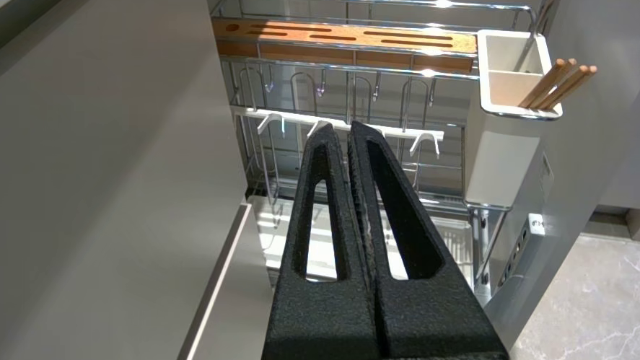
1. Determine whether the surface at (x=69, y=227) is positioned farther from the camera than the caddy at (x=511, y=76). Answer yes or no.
no
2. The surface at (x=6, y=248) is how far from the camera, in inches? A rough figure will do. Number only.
9
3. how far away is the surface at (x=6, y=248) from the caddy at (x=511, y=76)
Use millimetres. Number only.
494
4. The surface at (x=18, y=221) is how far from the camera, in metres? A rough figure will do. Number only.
0.22
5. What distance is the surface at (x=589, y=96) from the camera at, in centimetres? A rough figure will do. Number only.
50
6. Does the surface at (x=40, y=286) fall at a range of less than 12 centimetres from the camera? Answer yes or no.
no
